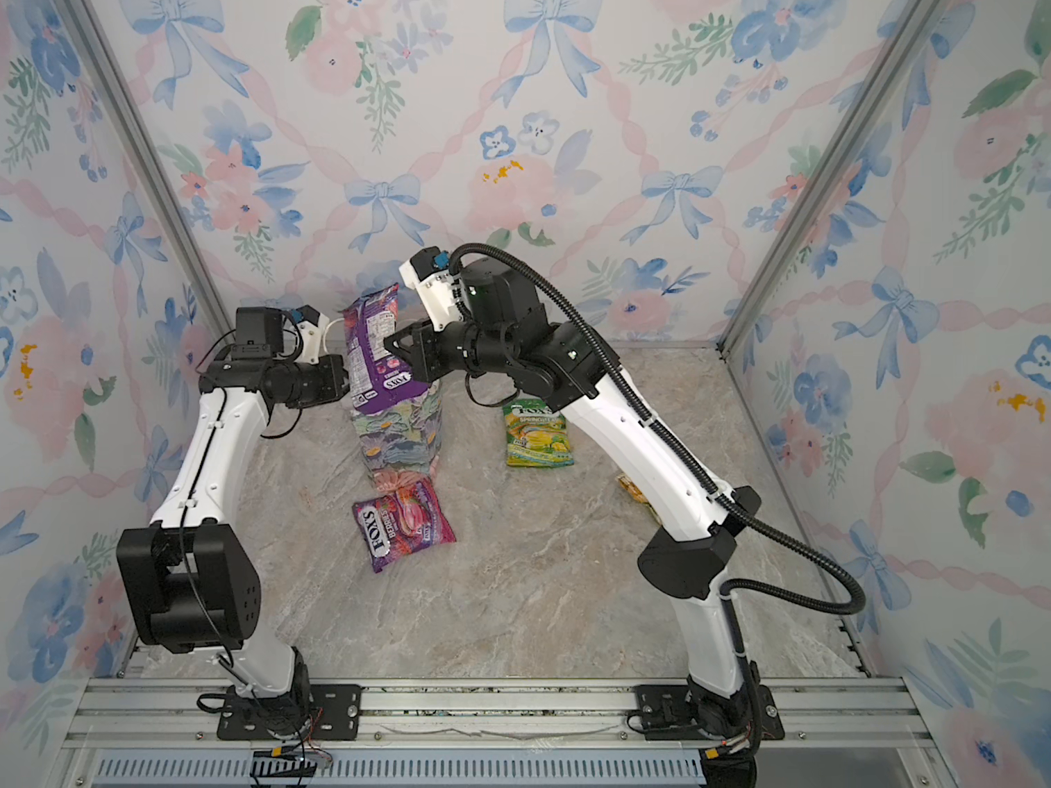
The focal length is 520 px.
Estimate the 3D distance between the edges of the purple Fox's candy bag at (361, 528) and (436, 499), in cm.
14.2
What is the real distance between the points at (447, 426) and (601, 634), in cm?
48.2
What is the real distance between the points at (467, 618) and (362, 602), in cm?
17.6
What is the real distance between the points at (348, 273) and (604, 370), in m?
0.768
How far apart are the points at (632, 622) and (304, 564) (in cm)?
55.7
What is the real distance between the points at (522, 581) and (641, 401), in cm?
49.2
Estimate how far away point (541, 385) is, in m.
0.500
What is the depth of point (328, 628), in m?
0.832
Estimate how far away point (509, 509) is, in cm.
96.8
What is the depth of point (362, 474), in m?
1.001
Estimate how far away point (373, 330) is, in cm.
69.4
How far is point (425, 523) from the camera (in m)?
0.912
